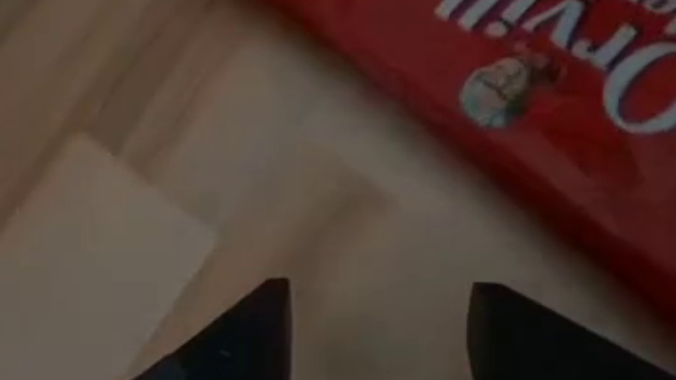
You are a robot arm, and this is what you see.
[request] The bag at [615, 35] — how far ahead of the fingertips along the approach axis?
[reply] I'd say 1.5 centimeters.
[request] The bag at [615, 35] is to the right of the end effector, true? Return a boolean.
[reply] true
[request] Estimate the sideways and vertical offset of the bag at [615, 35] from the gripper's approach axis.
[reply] The gripper should go 4.0 centimeters right and 4.6 centimeters up.
